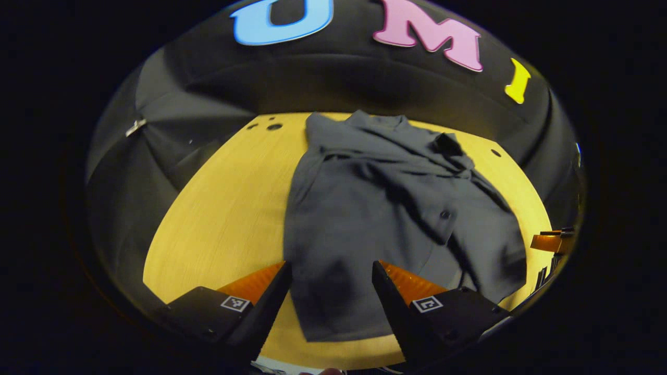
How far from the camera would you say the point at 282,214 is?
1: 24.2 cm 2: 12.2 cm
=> 1
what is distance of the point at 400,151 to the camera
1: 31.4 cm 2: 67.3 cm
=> 1
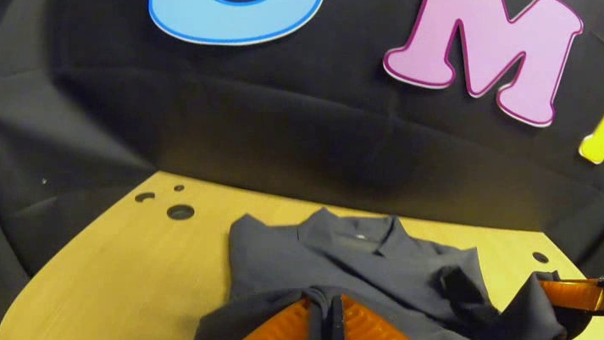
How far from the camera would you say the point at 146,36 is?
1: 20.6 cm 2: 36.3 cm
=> 2
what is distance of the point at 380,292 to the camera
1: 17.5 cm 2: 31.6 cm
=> 2
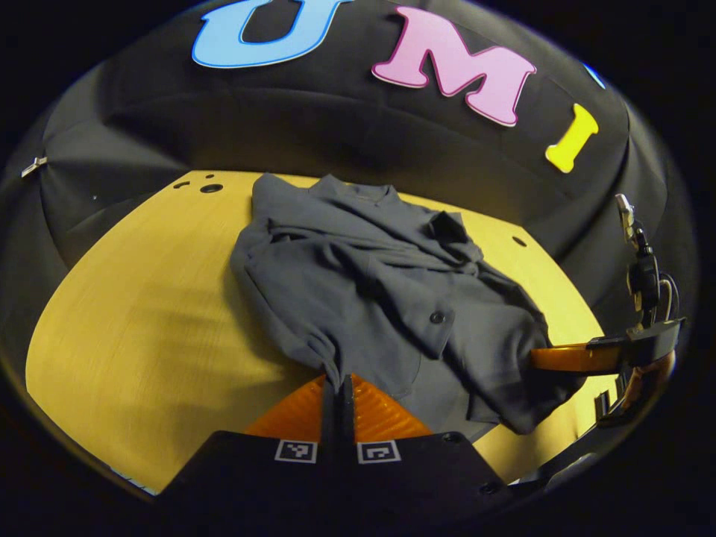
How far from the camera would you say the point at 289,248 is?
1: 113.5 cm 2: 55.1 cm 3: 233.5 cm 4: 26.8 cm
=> 4
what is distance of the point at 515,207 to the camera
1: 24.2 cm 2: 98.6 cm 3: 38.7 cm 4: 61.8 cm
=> 4
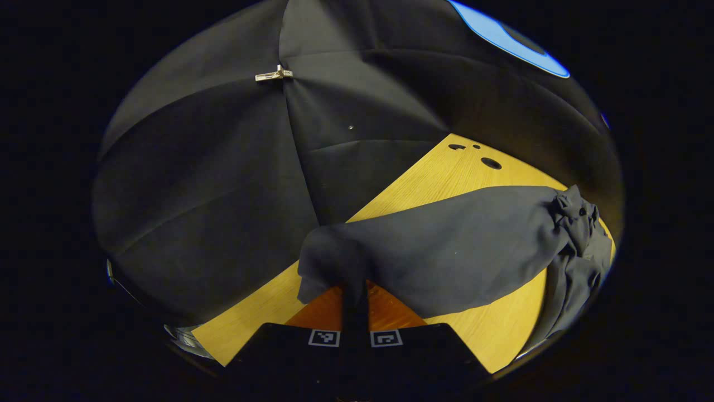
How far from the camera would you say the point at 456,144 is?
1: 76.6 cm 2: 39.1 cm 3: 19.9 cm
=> 2
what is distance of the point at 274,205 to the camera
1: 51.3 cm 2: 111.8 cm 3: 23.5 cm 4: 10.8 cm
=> 1
